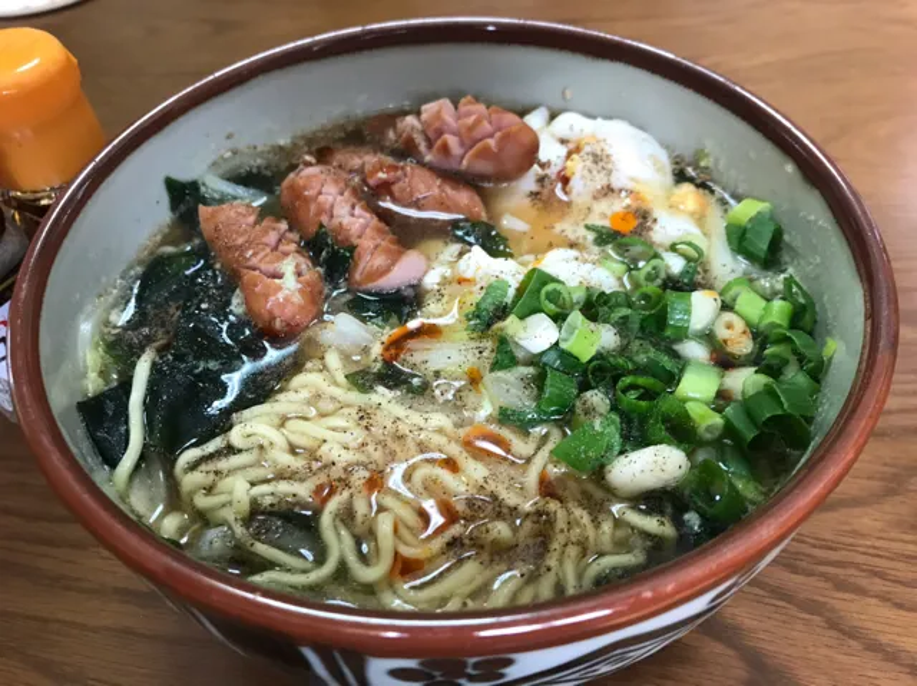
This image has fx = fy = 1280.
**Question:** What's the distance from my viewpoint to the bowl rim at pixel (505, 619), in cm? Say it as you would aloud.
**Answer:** twenty-four centimetres

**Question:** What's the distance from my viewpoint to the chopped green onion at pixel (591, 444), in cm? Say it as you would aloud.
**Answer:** thirty-one centimetres

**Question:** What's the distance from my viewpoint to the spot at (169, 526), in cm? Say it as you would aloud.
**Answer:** thirty-one centimetres

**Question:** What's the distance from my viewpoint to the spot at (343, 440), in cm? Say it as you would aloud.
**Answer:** thirty-two centimetres

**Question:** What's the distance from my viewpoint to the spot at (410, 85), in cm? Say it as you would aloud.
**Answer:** thirty-nine centimetres

